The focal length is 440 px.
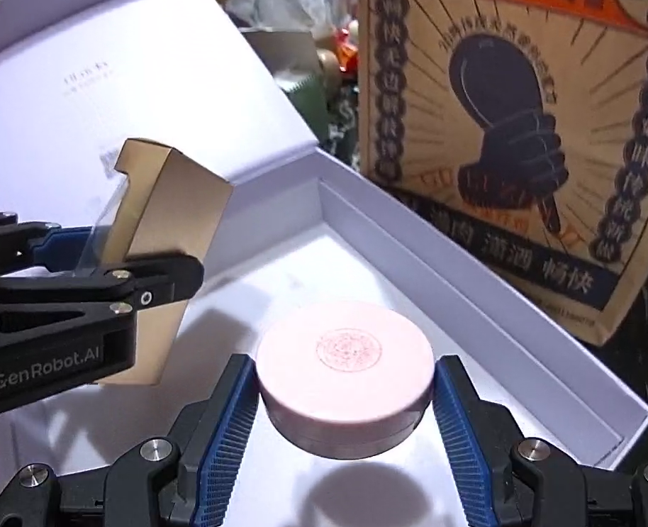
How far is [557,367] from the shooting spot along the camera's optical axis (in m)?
0.147

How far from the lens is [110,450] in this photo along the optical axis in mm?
185

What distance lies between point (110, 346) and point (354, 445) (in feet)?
0.231

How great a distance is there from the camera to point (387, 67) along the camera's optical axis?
0.594ft

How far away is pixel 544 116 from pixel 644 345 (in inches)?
5.52

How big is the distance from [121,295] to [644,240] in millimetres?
199

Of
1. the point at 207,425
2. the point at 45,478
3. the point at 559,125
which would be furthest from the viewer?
the point at 559,125

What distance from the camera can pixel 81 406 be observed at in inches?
8.02

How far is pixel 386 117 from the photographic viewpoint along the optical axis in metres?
0.198

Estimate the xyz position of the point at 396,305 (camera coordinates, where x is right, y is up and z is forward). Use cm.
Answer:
(3.8, -2.2, 22.9)

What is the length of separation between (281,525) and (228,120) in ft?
0.710

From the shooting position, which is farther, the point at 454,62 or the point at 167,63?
the point at 167,63

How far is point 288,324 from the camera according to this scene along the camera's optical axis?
12.6cm

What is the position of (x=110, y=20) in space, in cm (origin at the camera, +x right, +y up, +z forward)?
(-16.8, 18.4, 27.0)

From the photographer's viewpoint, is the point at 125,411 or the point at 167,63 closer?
the point at 125,411

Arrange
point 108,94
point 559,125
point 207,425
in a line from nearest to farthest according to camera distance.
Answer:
1. point 207,425
2. point 559,125
3. point 108,94

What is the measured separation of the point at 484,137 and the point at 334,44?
0.271 m

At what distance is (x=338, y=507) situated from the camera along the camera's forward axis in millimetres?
159

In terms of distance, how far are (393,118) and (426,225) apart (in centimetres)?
5.3

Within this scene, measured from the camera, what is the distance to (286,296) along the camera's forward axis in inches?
9.61

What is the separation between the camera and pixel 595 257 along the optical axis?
0.165m

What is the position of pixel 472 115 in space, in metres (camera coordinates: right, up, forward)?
(0.062, 0.062, 0.170)

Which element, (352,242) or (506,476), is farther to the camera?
(352,242)
